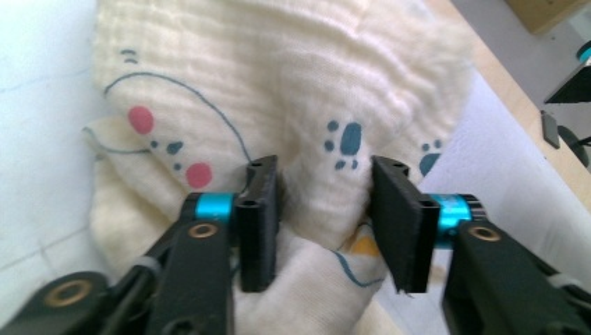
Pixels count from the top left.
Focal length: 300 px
- How far do you reckon point <321, 242> is from point <188, 232> (inches)?
- My estimate is 1.7 in.
- Which would the camera see as farther away: point <188, 232> or point <502, 122>?
- Point <502, 122> is more distant.
- How far would I have to move to get from point <502, 122> to point <406, 235> in a straight line (inches)?
- Just about 9.3 in.
